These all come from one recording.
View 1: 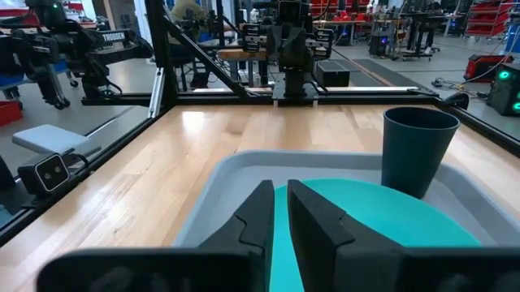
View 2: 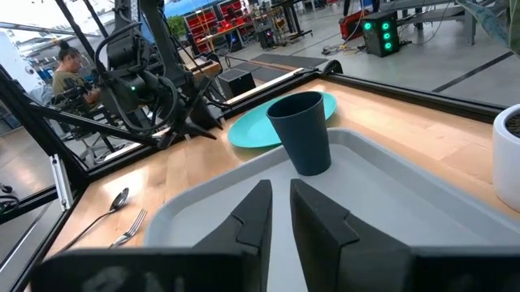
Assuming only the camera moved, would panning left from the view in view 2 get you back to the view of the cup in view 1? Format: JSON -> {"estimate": "yes"}
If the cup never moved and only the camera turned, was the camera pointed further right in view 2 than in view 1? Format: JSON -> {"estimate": "yes"}
